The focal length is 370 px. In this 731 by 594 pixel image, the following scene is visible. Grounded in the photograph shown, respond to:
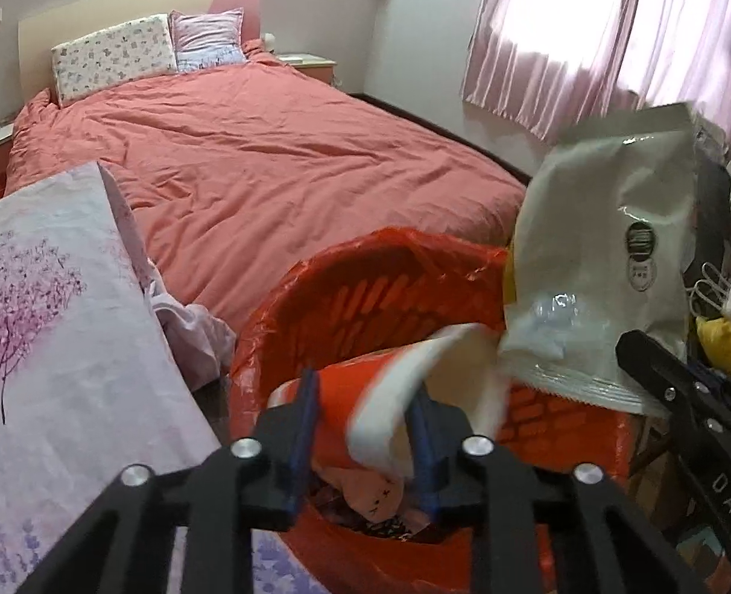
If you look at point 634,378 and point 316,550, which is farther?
point 316,550

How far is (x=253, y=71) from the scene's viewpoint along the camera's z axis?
153.9 cm

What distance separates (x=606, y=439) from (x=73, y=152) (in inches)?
53.75

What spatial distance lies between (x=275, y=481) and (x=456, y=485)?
3.8 cm

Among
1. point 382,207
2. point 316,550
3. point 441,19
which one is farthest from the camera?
point 441,19

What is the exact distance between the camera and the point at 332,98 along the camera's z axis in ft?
4.425

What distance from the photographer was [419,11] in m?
2.116

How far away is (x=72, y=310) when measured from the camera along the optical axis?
185 mm

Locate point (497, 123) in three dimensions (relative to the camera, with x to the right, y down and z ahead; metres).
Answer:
(0.883, -1.153, 2.175)

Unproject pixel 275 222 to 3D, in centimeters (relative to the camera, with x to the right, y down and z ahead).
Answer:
(-17.2, -14.3, 68.8)

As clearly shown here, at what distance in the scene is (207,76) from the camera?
1436 millimetres

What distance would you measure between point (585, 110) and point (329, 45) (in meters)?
1.858

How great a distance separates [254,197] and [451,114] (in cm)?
215.5

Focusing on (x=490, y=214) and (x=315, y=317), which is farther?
(x=490, y=214)

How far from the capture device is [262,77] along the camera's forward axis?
1474 mm

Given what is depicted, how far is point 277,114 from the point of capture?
115.4 cm

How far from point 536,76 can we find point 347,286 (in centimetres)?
221.6

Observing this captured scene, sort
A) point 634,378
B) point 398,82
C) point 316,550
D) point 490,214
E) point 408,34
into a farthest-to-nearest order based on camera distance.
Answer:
1. point 398,82
2. point 408,34
3. point 490,214
4. point 316,550
5. point 634,378

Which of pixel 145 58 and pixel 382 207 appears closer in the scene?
pixel 382 207

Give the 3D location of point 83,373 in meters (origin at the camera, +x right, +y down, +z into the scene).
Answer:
(-0.157, 0.044, 0.159)

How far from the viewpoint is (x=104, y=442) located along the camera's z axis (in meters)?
0.138

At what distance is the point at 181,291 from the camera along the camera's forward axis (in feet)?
1.748

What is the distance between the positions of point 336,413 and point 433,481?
0.044 metres
